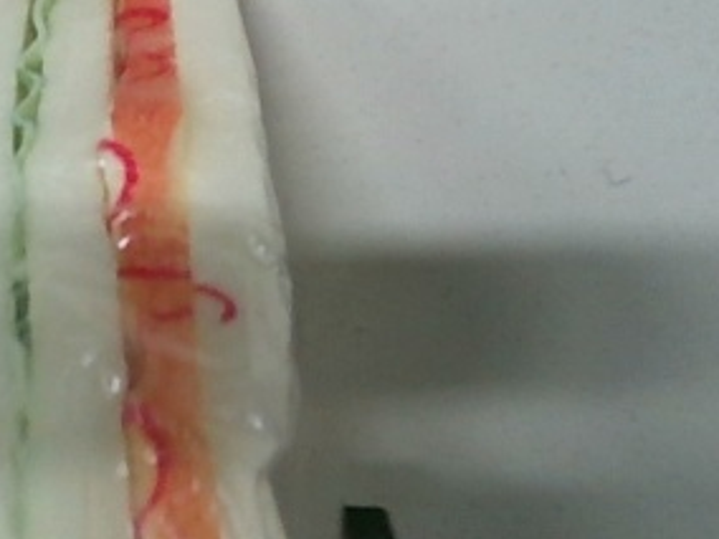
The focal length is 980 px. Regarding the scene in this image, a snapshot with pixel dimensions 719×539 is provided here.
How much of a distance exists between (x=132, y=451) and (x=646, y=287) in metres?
0.125

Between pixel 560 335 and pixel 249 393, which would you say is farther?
pixel 560 335

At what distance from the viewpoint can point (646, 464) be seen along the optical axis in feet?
0.706

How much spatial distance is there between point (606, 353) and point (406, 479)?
4.9cm

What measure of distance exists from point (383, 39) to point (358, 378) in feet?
0.225

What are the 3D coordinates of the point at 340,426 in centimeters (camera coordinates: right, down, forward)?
(-0.4, 3.2, 20.5)

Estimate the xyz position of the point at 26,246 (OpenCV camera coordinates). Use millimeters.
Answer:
(-46, -3, 130)

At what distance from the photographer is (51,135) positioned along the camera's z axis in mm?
141

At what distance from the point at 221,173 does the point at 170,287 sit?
0.062 feet

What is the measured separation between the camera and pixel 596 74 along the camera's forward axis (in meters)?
0.200

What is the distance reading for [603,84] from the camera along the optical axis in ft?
0.659

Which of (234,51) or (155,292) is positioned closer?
(155,292)

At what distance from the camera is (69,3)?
0.167m

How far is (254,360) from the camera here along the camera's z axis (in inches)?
5.07

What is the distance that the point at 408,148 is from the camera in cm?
19.8

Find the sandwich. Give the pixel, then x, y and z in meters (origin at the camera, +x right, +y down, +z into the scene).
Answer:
[112, 375], at (-0.032, 0.014, 0.124)

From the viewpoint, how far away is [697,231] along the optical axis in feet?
0.684

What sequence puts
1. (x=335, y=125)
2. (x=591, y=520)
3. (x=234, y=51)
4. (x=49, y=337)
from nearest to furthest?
(x=49, y=337)
(x=234, y=51)
(x=335, y=125)
(x=591, y=520)
